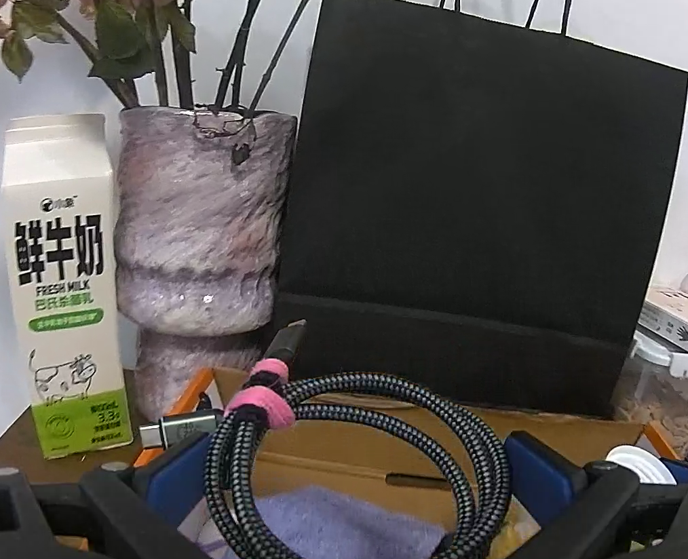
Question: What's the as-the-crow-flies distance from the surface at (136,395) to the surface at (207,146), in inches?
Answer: Around 8.6 in

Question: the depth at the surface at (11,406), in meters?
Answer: Around 0.497 m

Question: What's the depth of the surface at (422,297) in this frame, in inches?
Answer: Around 12.9 in

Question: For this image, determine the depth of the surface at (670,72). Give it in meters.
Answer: Around 0.261 m

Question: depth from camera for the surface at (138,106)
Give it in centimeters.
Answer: Around 28.8 cm

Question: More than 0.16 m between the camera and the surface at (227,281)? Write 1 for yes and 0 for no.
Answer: 1

